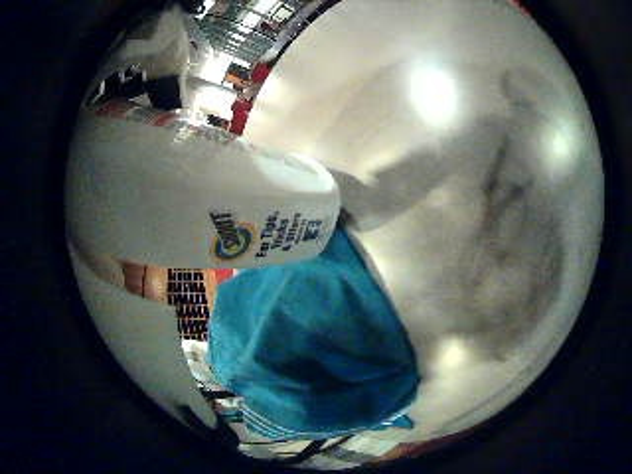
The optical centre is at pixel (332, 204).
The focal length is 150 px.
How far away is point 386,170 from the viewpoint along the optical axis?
0.327ft

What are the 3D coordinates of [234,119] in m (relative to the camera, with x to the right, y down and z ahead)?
(-0.976, -0.735, 1.141)

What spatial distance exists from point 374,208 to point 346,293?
0.213ft

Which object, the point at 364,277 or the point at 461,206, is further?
the point at 364,277

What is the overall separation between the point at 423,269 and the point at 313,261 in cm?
8.8

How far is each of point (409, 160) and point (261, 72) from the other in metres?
2.185

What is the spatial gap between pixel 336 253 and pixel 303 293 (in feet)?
0.148

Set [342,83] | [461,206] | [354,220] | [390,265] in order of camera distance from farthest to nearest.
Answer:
[342,83] → [354,220] → [390,265] → [461,206]

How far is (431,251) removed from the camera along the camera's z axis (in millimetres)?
73

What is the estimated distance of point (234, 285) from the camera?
145 mm

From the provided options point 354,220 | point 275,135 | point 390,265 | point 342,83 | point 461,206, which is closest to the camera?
point 461,206

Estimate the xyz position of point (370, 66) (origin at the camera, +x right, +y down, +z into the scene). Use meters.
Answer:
(0.036, -0.134, 0.119)

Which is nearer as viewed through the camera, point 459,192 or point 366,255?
point 459,192

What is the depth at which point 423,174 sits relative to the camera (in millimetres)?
82

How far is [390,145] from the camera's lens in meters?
0.100

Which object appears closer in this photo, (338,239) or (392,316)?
(392,316)

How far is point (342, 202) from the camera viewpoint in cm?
12.1

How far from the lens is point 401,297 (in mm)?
78

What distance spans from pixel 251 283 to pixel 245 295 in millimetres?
16

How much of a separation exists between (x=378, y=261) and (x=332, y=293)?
42 millimetres

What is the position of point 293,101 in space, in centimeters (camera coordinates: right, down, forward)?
(-7.2, -15.9, 21.8)

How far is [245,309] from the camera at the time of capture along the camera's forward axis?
120mm

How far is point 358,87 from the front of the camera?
0.416 feet
